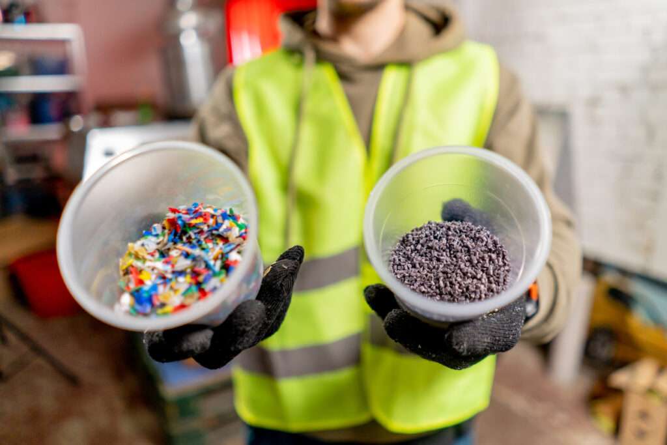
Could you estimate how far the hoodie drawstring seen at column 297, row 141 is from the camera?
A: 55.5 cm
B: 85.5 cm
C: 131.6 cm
B
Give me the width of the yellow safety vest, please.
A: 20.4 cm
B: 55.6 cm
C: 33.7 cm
B
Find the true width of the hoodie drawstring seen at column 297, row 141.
0.9 cm
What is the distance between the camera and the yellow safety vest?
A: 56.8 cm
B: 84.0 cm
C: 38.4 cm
B
